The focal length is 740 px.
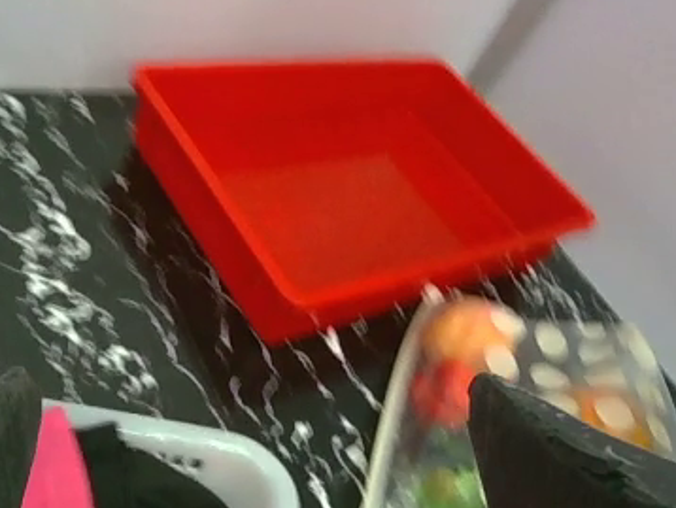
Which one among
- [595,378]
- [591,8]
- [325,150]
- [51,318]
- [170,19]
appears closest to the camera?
[51,318]

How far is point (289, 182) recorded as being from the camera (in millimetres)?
763

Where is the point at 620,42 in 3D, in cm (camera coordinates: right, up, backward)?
(32.0, 24.0, -88.4)

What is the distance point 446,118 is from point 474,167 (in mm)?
74

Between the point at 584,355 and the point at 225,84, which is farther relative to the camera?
the point at 225,84

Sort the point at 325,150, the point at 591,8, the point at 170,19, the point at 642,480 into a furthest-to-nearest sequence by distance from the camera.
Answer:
the point at 591,8, the point at 325,150, the point at 170,19, the point at 642,480

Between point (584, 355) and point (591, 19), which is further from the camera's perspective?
point (591, 19)

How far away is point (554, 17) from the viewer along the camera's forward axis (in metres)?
0.945

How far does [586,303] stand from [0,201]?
0.619 meters

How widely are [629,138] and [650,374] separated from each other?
0.362 m

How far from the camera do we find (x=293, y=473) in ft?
1.748

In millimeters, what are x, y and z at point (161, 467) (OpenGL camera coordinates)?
(-95, -115, -384)

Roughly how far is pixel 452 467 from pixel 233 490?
0.184m

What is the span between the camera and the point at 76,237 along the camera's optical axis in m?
0.595

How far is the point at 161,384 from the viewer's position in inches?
21.01

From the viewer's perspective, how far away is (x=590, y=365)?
620 mm

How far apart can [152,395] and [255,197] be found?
261 millimetres

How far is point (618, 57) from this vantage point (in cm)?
88.7

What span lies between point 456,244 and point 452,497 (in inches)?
13.98

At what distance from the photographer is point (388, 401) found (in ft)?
1.954

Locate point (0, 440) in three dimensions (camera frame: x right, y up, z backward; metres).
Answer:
(-0.058, -0.032, -0.121)

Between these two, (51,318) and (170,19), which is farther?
(170,19)

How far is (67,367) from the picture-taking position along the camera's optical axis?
50.9cm
